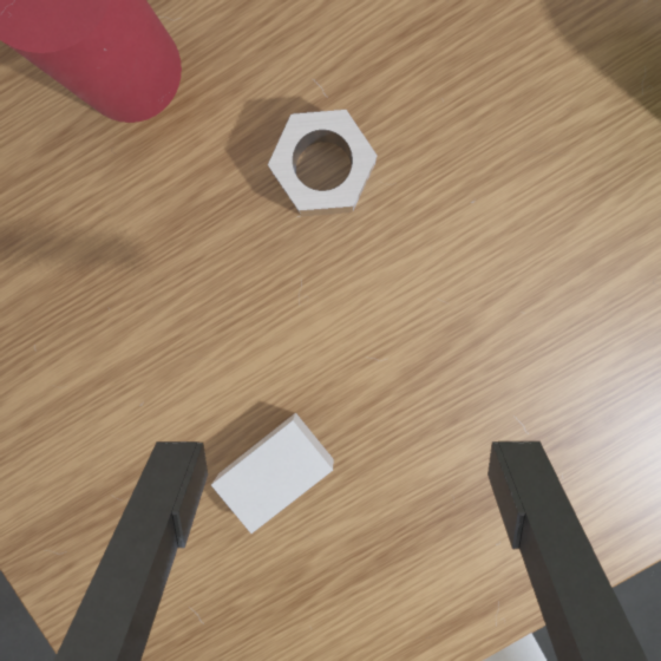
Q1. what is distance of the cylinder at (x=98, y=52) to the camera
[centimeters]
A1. 19.0cm

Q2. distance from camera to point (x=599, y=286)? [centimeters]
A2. 25.7cm

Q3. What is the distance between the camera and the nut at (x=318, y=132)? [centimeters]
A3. 23.9cm

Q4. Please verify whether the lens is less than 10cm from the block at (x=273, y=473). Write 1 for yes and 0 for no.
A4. 0

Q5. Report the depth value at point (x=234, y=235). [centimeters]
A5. 25.8cm

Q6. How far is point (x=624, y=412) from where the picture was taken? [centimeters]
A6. 26.0cm

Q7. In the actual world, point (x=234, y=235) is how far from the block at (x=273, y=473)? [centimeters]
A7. 10.6cm

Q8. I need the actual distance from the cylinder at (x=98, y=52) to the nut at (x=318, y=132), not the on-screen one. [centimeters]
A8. 8.7cm

